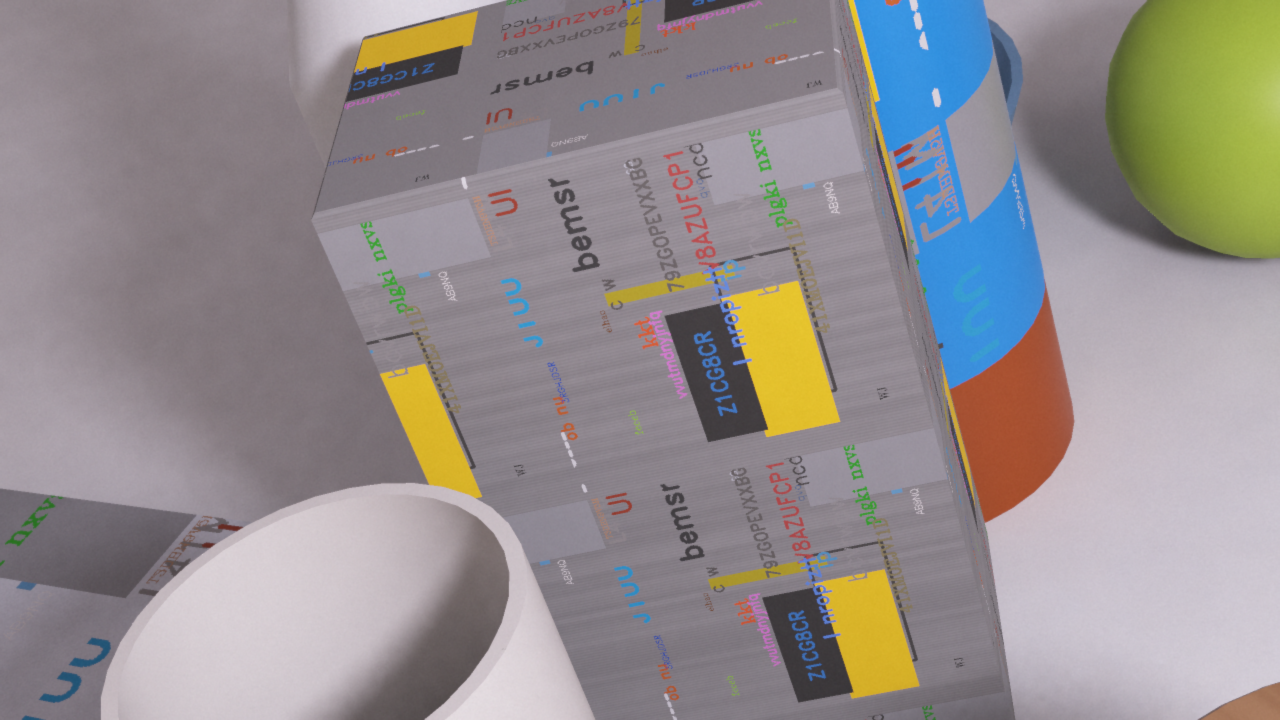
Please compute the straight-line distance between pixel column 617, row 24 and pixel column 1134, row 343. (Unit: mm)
Looks like 197 millimeters.
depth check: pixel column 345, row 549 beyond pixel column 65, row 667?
No.
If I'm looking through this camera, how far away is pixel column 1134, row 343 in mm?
About 541 millimeters from the camera.
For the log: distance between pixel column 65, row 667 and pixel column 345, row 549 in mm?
I'd say 179 millimeters.
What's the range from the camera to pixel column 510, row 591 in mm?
Maybe 355 millimeters.
